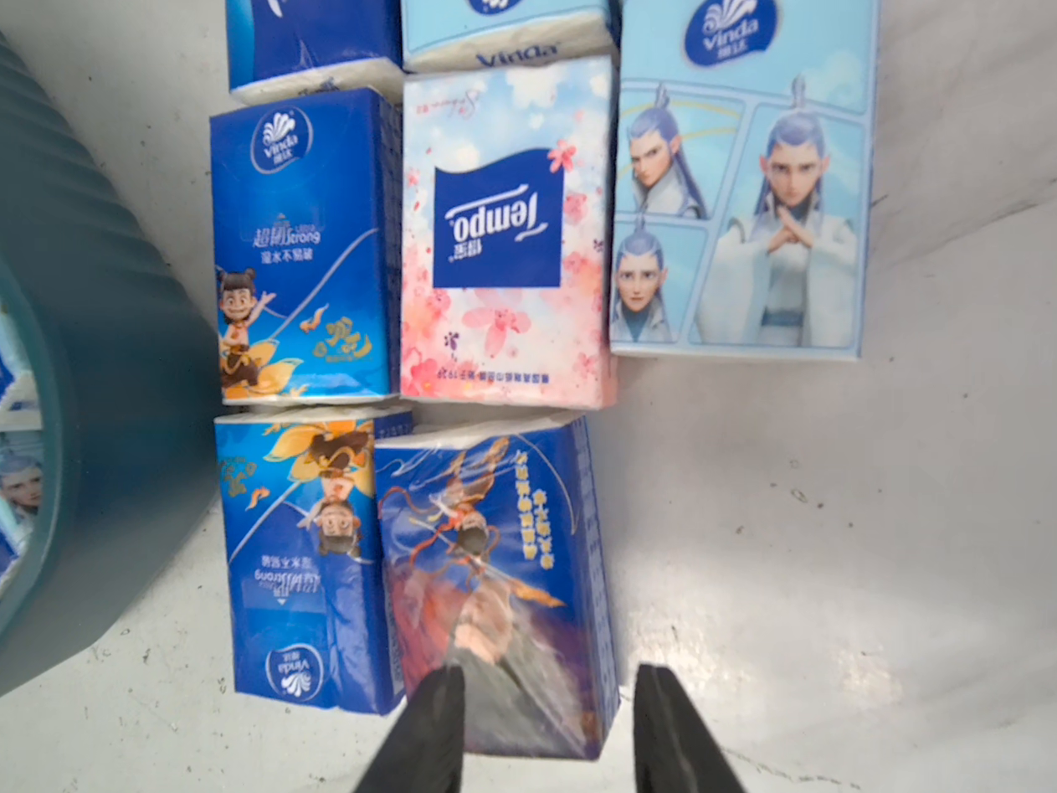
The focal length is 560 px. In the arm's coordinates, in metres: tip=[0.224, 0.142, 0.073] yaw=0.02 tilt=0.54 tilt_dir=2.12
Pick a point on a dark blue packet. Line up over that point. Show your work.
Dark blue packet: pixel (505, 556)
Spot straight below the gripper: (596, 611)
Error right in the picture ≈ -0.021 m
Error up in the picture ≈ 0.011 m
Picture right, in the arm's axes = (cos(yaw), sin(yaw)) = (cos(0.02), sin(0.02)) = (1.000, 0.020)
Picture up, in the arm's axes = (-sin(yaw), cos(yaw)) = (-0.020, 1.000)
Move = error right × picture right + error up × picture up = -0.021 × (1.000, 0.020) + 0.011 × (-0.020, 1.000) = (-0.021, 0.011) m
Goal = tip + move = (0.224, 0.142) + (-0.021, 0.011) = (0.203, 0.153) m
Distance to move = √((-0.021)² + 0.011²) = 0.024 m
Lined up already (within 0.02 m)? 0.024 ≥ 0.02, so no
